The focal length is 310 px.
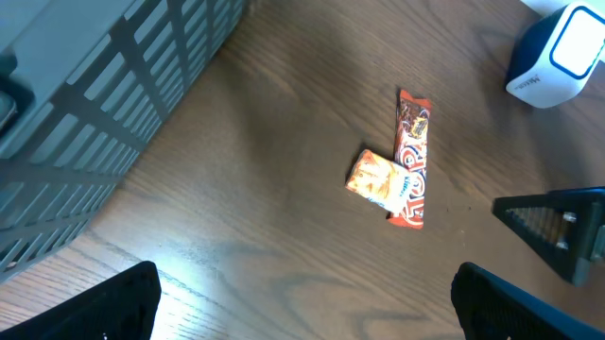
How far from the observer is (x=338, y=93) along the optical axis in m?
0.404

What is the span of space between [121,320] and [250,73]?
0.336 meters

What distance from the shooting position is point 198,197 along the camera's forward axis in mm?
346

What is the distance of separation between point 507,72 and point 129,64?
0.533m

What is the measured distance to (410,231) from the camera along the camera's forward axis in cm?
41.2

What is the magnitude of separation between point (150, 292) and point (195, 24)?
203mm

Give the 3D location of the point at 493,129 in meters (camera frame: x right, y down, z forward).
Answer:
(0.289, -0.063, 0.466)

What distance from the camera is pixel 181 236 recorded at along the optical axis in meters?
0.338

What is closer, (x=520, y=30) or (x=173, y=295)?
(x=173, y=295)

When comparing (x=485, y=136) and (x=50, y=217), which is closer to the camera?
(x=50, y=217)

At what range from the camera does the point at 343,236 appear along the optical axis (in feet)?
1.270

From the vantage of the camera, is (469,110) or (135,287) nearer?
(135,287)

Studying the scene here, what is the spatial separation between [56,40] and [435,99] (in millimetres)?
435

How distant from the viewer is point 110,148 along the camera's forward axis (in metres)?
0.227

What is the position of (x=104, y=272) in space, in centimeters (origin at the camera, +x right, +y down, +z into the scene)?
(-20.8, 10.5, 31.5)

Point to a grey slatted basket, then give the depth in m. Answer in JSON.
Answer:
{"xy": [85, 112], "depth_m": 0.161}

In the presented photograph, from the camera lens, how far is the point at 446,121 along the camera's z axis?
0.444m

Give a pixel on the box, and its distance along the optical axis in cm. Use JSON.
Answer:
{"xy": [379, 179], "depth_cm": 37.3}

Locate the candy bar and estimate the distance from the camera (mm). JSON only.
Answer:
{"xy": [414, 155], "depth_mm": 401}

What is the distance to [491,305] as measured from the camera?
76mm

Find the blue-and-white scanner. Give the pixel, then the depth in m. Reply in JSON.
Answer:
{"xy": [558, 57], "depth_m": 0.421}
